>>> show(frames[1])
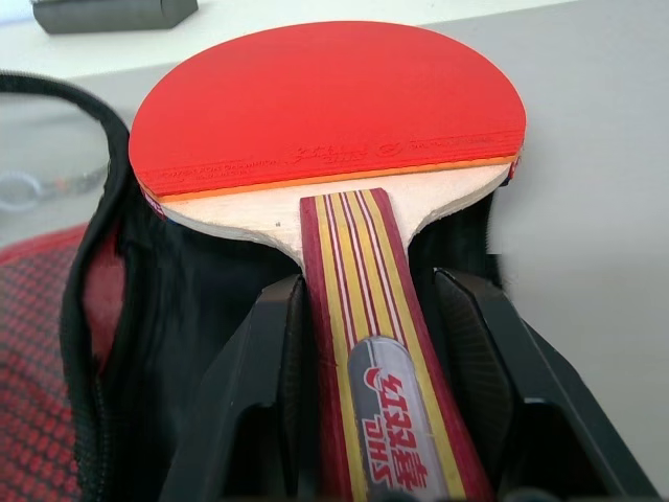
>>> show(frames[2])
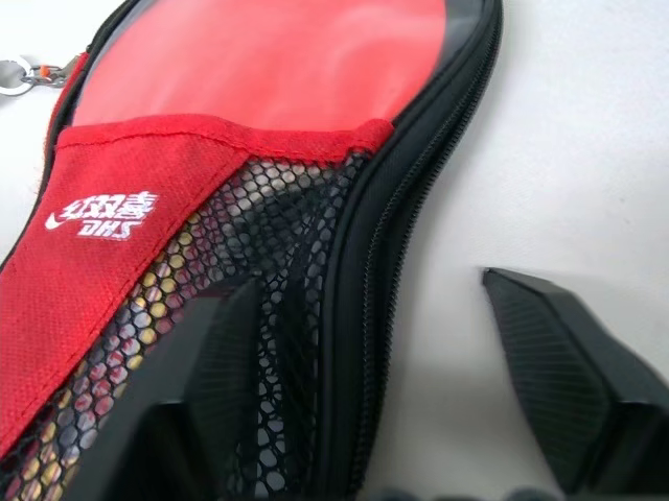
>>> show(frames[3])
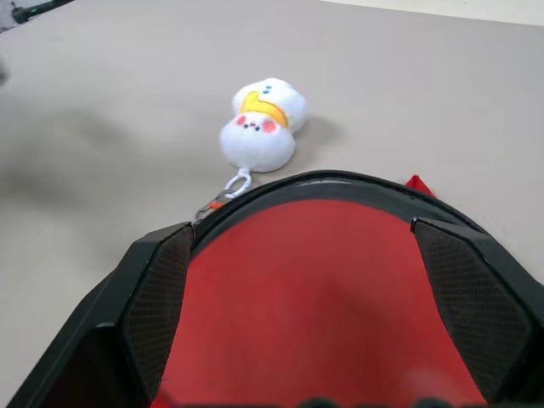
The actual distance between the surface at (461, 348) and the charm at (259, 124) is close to 19 cm.
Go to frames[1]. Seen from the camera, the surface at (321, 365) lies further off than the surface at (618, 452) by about 2 cm.
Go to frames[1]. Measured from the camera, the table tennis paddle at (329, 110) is 15 cm away.
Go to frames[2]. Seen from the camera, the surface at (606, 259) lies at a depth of 10 cm.
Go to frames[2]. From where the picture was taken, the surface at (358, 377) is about 9 cm away.
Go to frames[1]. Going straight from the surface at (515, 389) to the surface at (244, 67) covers 16 cm.
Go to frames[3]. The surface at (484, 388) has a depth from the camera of 7 cm.
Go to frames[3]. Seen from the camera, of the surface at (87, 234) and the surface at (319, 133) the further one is the surface at (319, 133).
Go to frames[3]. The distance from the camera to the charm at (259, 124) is 24 cm.
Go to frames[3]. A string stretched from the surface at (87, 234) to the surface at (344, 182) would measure 18 cm.
